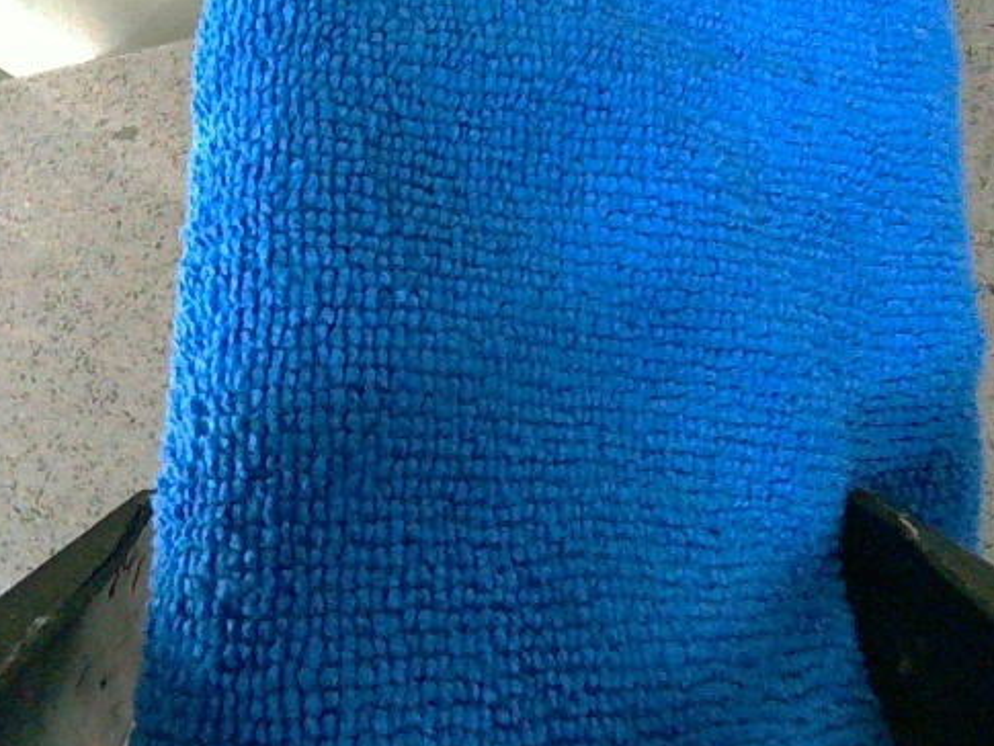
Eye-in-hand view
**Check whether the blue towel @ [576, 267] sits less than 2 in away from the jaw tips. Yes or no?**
Yes

